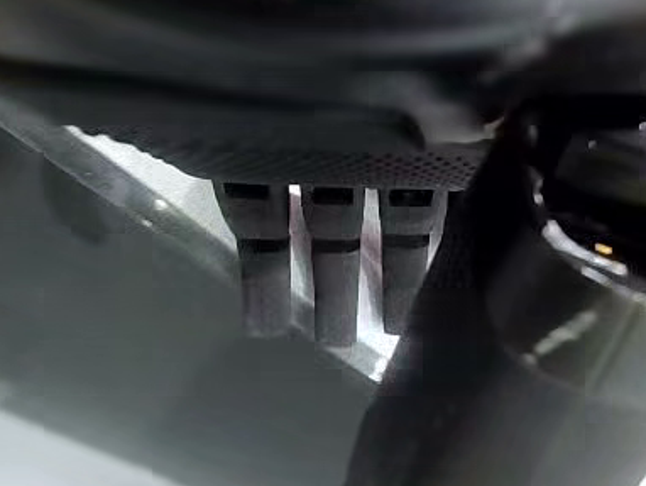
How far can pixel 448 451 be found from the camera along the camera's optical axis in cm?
5.5

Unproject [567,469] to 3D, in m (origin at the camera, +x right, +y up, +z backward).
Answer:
(0.025, -0.024, -0.049)

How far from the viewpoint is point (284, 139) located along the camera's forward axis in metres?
0.066

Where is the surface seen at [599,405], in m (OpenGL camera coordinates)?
(0.027, -0.016, -0.046)

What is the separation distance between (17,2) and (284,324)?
0.102 meters

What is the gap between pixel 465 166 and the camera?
2.75 inches

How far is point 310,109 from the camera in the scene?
0.058 meters

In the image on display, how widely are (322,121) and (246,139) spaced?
11 millimetres

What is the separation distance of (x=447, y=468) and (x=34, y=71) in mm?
61

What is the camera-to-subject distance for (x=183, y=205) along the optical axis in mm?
160

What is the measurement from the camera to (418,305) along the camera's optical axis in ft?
0.210

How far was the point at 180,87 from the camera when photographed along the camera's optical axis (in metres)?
0.058

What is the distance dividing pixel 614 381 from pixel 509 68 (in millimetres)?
32

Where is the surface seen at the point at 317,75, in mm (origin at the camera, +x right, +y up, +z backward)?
(0, 17, -54)

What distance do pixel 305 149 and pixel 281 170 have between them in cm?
1.0

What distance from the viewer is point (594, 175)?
0.051 meters

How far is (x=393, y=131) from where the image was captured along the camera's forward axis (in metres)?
0.061

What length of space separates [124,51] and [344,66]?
0.021 m
